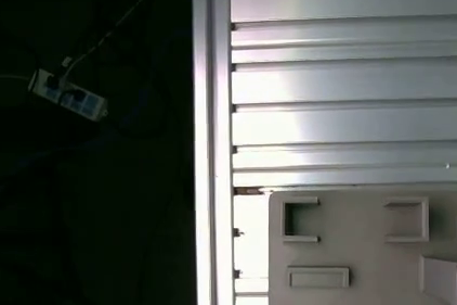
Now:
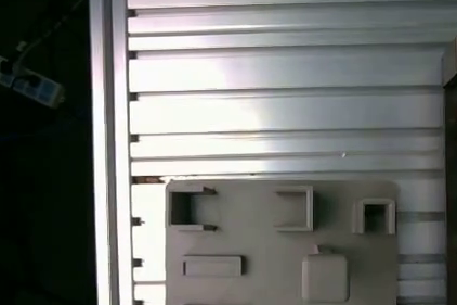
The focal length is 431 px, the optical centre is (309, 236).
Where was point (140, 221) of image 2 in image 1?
[239, 232]
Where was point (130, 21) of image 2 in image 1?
[233, 34]
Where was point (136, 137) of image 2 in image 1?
[236, 148]
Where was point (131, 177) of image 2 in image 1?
[233, 188]
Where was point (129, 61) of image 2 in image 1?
[231, 73]
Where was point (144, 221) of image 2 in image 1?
[243, 232]
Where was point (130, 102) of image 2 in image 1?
[232, 114]
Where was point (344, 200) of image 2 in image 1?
[450, 211]
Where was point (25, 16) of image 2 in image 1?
[71, 33]
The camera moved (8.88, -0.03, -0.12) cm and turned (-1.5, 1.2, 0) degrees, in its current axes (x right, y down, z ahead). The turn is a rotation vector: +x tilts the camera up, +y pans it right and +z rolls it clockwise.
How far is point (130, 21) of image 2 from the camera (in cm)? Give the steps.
Same point in image 1: (233, 34)
Lens distortion: small
Corrected for the turn = (233, 34) rotated by (1.5, -1.2, 0) degrees = (223, 19)
Disparity in x = 223 - 130 = 93 px
Pixels from centre = 223 - 309 = -86 px
Depth = (focal length * move right - pixels from centre * move ahead) / disparity = (431 * 8.88 - (-86) * (-0.12)) / 93 = (3827.28 - 10.32) / 93 = 3816.96 / 93 = 41.0 cm
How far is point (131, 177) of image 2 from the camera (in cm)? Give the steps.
Same point in image 1: (233, 188)
Lens distortion: small
Corrected for the turn = (233, 188) rotated by (1.5, -1.2, 0) degrees = (223, 176)
Disparity in x = 223 - 131 = 92 px
Pixels from centre = 223 - 309 = -86 px
Depth = (focal length * move right - pixels from centre * move ahead) / disparity = (431 * 8.88 - (-86) * (-0.12)) / 92 = (3827.28 - 10.32) / 92 = 3816.96 / 92 = 41.5 cm
